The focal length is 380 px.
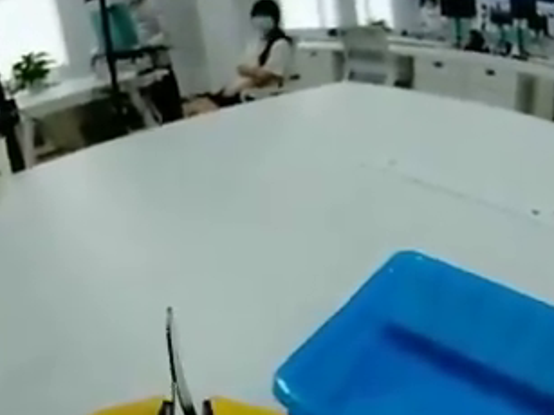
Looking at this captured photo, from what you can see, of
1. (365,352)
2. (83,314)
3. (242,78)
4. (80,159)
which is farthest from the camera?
(242,78)

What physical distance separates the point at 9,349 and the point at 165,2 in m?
4.869

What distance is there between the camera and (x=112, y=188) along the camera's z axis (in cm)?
46.0

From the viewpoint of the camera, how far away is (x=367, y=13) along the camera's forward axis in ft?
18.536

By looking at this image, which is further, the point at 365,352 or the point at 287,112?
the point at 287,112

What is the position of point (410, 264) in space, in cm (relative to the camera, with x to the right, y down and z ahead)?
(7.8, 3.1, 20.8)

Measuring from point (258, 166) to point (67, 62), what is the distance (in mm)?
4183

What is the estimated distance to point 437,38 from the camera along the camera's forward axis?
15.439 feet

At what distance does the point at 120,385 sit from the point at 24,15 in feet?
14.750

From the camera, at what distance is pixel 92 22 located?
1599mm

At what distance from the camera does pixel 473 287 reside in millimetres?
187

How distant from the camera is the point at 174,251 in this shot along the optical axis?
321 millimetres

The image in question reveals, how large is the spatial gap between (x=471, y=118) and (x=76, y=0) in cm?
438.8

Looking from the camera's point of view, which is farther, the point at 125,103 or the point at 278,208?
the point at 125,103

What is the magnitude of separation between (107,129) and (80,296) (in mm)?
2329

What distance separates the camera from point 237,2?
12.125ft

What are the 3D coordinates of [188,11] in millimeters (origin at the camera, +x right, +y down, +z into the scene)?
(-1002, -2513, 4332)

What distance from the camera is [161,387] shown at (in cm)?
19.2

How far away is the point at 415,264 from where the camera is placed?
207 mm

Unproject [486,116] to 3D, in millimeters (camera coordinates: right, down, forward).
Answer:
(471, -193, 734)

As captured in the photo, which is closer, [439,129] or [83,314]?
[83,314]

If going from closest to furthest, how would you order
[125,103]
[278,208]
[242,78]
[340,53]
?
[278,208] < [125,103] < [242,78] < [340,53]

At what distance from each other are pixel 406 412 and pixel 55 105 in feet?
6.839
